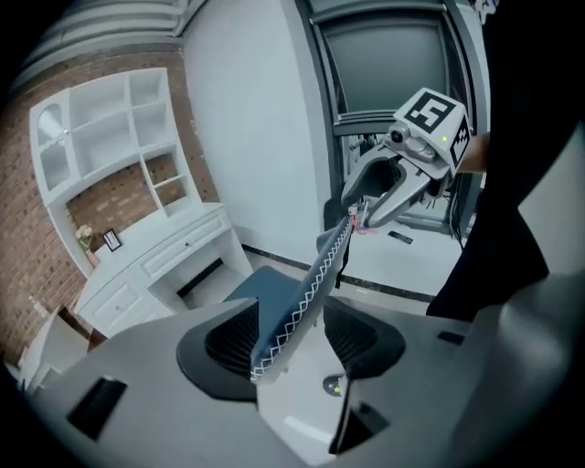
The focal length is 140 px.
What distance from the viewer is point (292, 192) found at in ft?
2.77

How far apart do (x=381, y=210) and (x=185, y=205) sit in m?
1.33

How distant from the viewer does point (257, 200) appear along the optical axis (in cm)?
106.5

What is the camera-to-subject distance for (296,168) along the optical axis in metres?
0.74

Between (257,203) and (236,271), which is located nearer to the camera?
(257,203)

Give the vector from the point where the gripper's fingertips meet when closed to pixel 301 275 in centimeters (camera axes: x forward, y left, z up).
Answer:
(106.1, -8.2, -32.7)

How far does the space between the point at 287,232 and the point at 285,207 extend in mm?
219

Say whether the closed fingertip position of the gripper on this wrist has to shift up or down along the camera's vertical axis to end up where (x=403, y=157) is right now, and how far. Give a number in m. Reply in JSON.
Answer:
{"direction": "up", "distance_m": 0.150}

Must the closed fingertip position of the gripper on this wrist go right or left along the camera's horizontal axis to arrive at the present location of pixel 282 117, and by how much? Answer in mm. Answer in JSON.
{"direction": "left", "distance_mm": 50}

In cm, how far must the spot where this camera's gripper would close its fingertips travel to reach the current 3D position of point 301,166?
73.9

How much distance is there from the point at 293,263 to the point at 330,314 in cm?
118.7

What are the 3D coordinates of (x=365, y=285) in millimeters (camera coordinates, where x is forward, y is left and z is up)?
(910, -549, -396)

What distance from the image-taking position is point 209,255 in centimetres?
137.3

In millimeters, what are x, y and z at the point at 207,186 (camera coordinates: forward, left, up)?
(1273, 861, 471)

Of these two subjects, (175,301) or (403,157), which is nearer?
(403,157)

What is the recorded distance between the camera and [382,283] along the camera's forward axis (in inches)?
32.69

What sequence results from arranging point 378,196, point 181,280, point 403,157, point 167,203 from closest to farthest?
point 403,157
point 378,196
point 167,203
point 181,280

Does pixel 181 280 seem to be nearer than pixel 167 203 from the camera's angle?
No

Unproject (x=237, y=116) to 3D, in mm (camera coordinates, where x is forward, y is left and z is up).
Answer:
(737, 362, 784)

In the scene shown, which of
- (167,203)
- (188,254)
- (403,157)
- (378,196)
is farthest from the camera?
(167,203)

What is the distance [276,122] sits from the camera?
2.096 feet

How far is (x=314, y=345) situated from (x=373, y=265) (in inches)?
24.57

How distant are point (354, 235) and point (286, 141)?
28.10 inches

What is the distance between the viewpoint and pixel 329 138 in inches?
30.09

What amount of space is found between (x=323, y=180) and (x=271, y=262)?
0.94 m

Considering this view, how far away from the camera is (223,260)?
1.45 meters

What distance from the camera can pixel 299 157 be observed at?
0.70 m
